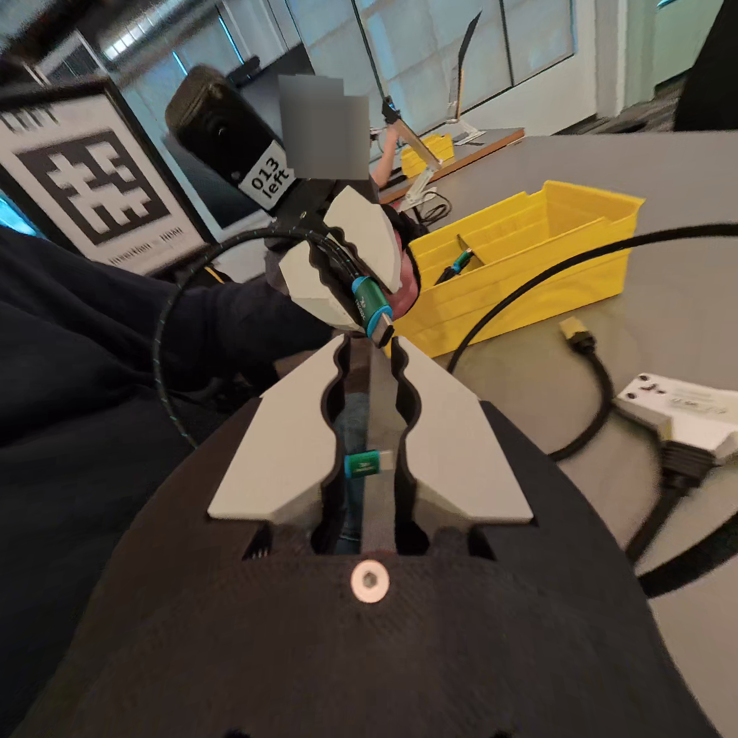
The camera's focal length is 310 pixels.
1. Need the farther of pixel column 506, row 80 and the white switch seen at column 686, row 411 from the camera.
pixel column 506, row 80
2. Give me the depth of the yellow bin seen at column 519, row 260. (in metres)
0.330 metres
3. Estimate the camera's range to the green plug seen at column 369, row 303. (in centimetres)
14.3 centimetres
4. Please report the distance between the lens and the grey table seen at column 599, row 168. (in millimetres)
732 millimetres
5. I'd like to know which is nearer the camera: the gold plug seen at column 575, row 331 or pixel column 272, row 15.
the gold plug seen at column 575, row 331
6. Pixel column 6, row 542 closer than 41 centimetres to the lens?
yes
